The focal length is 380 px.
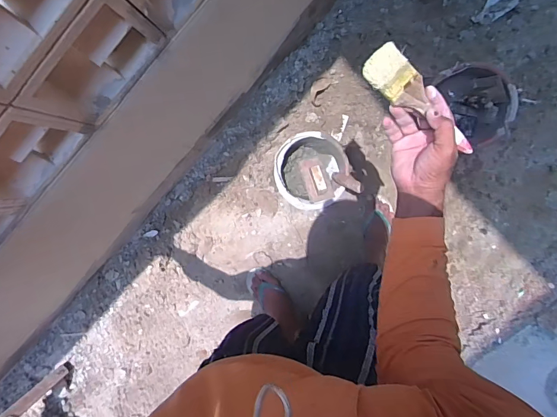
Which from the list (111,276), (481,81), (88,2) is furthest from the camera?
(111,276)

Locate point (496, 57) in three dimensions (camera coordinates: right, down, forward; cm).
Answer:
(70.0, -48.5, 123.2)

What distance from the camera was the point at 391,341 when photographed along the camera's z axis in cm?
49.6

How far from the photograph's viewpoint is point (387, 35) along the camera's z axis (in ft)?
4.031

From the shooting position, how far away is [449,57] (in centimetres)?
124.1

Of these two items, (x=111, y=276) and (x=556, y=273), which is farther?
(x=111, y=276)

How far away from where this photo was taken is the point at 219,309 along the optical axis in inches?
59.40

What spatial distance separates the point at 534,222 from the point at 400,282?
1037 mm

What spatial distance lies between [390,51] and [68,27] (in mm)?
430

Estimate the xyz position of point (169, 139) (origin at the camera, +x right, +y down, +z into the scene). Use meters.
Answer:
(-0.350, -0.222, 1.224)

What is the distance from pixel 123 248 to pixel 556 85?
61.29 inches

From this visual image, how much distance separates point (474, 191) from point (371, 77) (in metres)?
0.956

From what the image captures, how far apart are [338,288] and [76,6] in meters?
0.705

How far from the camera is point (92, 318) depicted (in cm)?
143.7

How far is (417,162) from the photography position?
55.7cm

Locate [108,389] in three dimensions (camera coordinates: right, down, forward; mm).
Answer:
(-645, 685, 1432)

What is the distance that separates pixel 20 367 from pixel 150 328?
52.5 cm

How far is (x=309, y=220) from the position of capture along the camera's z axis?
1.390m

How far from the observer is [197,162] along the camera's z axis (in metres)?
1.303

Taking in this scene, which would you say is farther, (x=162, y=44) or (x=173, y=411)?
(x=162, y=44)

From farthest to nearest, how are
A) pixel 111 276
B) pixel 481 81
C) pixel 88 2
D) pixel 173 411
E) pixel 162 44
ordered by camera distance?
pixel 111 276 → pixel 481 81 → pixel 162 44 → pixel 88 2 → pixel 173 411

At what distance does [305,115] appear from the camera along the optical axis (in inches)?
52.84
